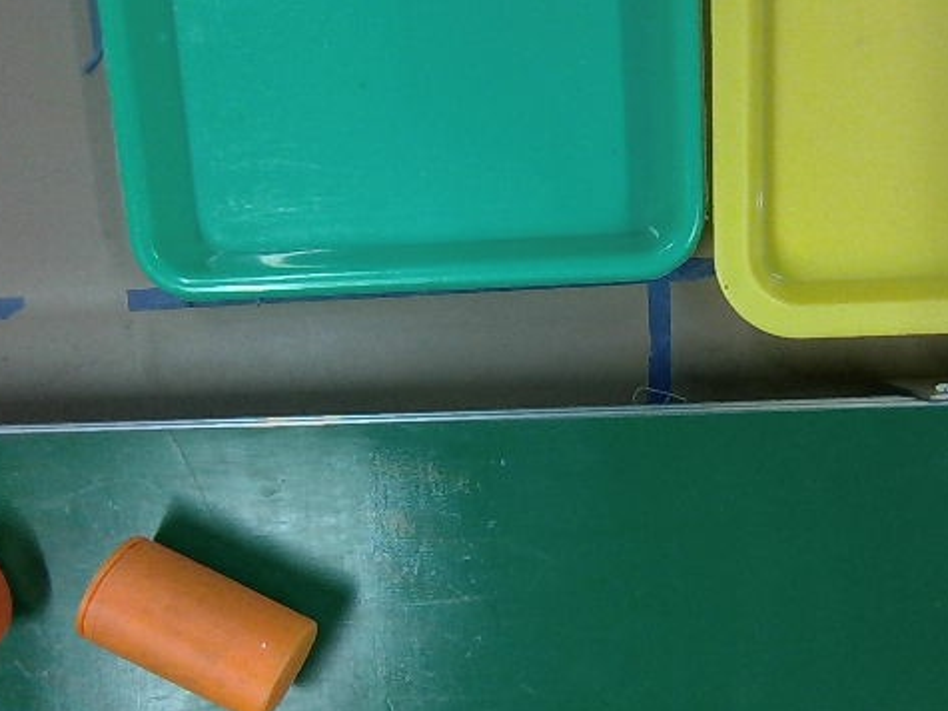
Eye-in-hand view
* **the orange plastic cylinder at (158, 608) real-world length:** 86mm.
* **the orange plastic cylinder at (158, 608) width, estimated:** 45mm.
